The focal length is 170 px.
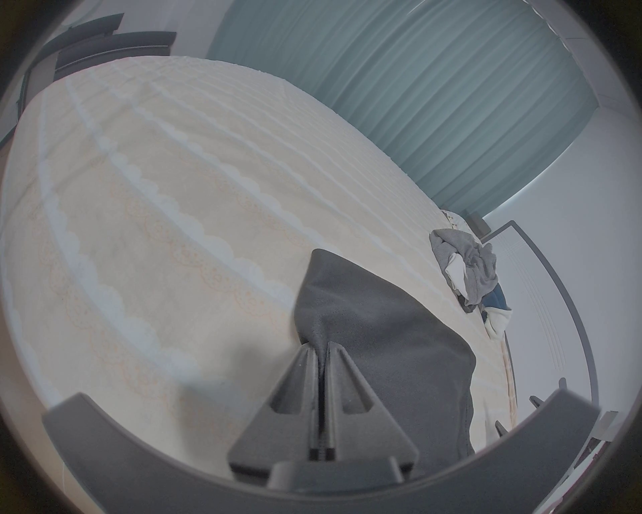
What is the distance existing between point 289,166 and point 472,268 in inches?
18.78

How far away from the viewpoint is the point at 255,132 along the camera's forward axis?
0.231 meters

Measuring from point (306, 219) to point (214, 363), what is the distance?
0.508 ft

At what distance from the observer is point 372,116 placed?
1109 millimetres

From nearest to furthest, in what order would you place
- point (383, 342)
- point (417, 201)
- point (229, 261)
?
point (229, 261)
point (383, 342)
point (417, 201)

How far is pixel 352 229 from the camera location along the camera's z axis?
231mm

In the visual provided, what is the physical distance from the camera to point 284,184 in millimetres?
198

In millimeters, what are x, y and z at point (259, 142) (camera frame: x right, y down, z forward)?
(-89, -169, 220)

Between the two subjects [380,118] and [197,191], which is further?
[380,118]

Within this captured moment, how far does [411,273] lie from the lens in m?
0.267

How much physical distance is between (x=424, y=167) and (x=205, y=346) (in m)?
1.677

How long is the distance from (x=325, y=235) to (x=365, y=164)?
40.9 centimetres

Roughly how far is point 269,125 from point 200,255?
29.6cm

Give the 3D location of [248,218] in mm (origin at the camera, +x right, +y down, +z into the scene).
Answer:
(-63, -34, 147)

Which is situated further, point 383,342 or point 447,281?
point 447,281

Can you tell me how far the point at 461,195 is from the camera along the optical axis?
1.244 meters

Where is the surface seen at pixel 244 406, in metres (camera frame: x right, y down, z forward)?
(-0.042, 0.084, 0.074)

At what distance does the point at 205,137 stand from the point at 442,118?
5.255ft

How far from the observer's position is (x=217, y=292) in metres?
0.102

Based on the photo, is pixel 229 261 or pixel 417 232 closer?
pixel 229 261

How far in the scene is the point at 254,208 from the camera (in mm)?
155

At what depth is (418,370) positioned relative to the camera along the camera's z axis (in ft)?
0.483

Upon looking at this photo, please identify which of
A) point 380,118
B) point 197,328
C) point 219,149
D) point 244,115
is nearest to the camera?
point 197,328
